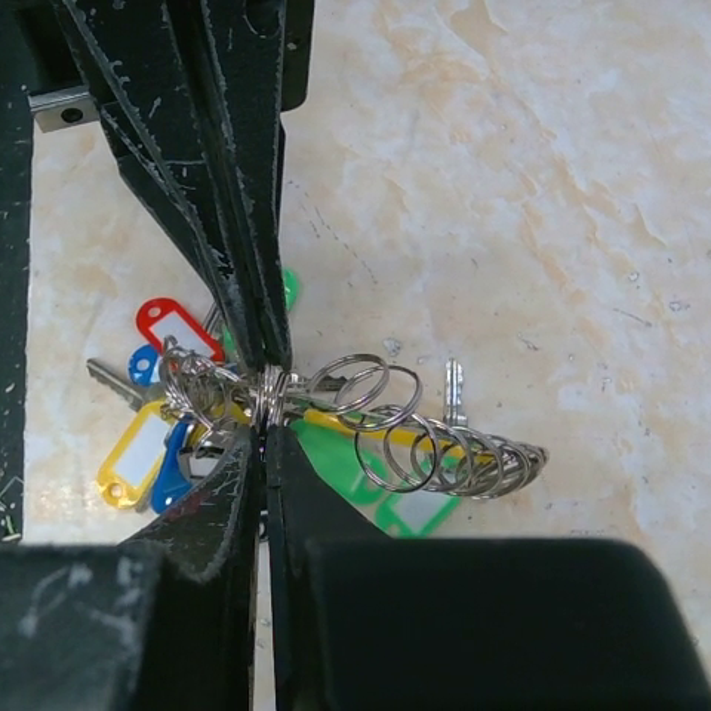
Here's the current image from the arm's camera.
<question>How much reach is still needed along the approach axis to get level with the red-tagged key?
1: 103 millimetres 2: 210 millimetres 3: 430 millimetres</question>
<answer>1: 103 millimetres</answer>
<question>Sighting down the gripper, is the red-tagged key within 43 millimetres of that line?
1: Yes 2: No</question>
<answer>2: No</answer>
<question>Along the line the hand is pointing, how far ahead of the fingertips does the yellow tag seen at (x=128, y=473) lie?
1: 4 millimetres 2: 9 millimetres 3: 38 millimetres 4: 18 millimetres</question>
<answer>3: 38 millimetres</answer>
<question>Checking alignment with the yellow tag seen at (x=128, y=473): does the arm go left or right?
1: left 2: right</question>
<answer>1: left</answer>
